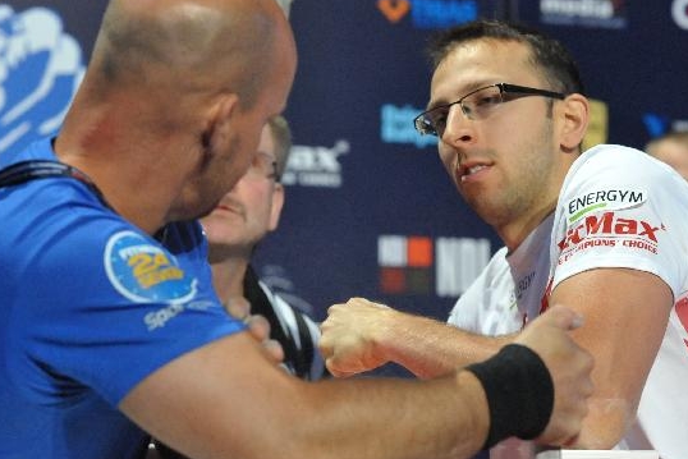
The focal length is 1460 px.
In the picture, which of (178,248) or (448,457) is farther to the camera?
(178,248)

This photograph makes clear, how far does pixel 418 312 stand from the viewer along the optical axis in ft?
13.8

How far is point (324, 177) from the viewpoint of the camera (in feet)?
13.9

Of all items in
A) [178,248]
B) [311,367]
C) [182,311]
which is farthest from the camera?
[311,367]

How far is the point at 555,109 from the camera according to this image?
2.70 metres

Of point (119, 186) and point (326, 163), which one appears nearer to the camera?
point (119, 186)

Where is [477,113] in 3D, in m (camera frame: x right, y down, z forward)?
(0.24, -0.21, 2.65)

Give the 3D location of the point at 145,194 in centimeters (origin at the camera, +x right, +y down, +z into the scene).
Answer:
(-21, -4, 156)

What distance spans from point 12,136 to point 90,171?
2544 mm

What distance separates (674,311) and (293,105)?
7.14 feet

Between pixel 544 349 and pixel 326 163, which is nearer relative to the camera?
pixel 544 349

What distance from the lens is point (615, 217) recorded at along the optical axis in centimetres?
215

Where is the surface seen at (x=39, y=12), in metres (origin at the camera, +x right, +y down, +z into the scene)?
(-0.85, -0.61, 4.08)

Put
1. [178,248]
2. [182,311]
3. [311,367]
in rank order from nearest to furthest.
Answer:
[182,311], [178,248], [311,367]

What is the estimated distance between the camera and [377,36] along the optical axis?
4.30 metres

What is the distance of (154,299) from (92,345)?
73 millimetres

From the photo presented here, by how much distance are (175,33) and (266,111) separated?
0.48ft

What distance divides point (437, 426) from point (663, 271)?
0.85 metres

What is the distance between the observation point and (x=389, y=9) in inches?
170

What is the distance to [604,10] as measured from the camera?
4.47m

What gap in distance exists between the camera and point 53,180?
57.9 inches

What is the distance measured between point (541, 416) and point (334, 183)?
284cm

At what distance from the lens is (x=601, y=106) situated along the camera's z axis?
14.6 ft
